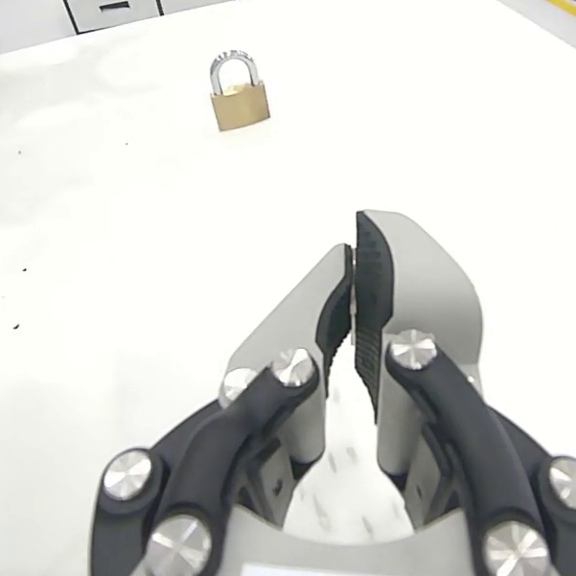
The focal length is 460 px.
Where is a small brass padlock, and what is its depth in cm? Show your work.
Location: (237, 104)
Opposite edges: (212, 94), (262, 83)
Size in pixels = sqrt((262 - 212)^2 + (94 - 83)^2) = 51 px
Real size: about 4.2 cm
Distance from the camera = focal length * real size / size in pixels = 460 * 4.2 / 51 = 37.9 cm
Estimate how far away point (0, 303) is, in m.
0.281
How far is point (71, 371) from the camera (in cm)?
24.7
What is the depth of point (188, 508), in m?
0.062
